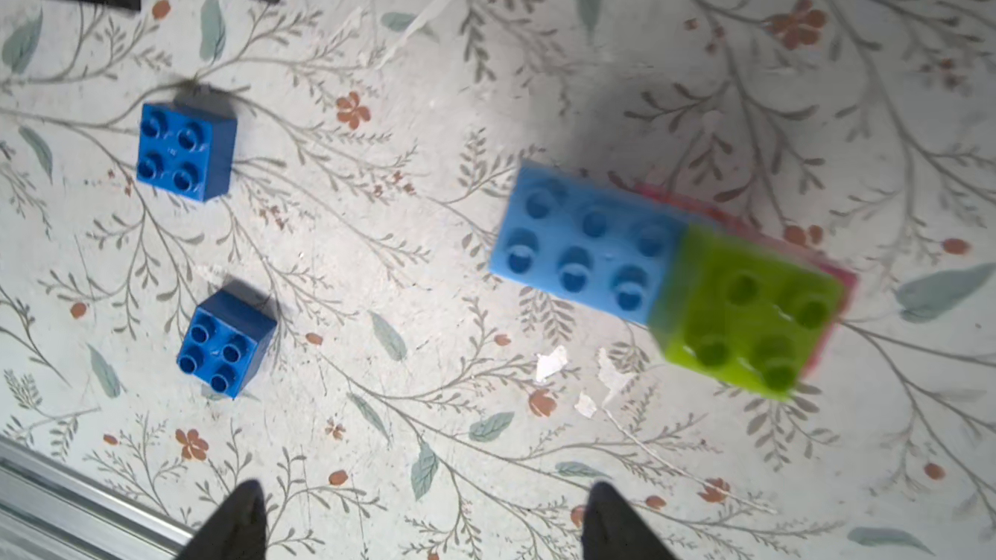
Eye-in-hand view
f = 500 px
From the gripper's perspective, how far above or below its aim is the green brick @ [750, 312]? 1.6 cm up in the tool frame.
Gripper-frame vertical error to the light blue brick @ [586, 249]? Go 1.8 cm up.
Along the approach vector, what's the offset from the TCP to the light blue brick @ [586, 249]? Something like 6.3 cm.
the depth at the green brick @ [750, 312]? 12.1 cm.
